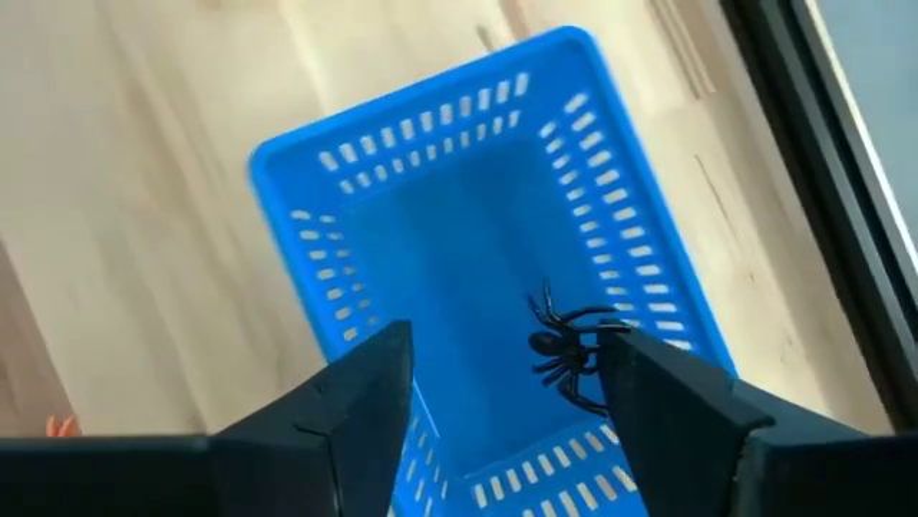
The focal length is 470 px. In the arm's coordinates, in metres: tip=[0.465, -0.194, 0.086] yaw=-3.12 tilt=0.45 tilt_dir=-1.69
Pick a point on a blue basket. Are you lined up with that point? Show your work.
Blue basket: at (469, 188)
Spot straight below the gripper: (480, 322)
Gap right in the image ≈ -0.005 m
Gap up in the image ≈ 0.056 m
Image right, in the arm's axes = (cos(yaw), sin(yaw)) = (cos(-3.12), sin(-3.12)) = (-1.000, -0.022)
Image up, in the arm's axes = (-sin(yaw), cos(yaw)) = (0.022, -1.000)
Move = gap right * image right + gap up * image up = -0.005 * (-1.000, -0.022) + 0.056 * (0.022, -1.000) = (0.006, -0.056) m
New position = tip + move = (0.465, -0.194) + (0.006, -0.056) = (0.471, -0.250) m
Distance to move = sqrt(0.006^2 + (-0.056)^2) = 0.056 m
Lined up (within 0.02 m)? 0.056 >= 0.02, so no
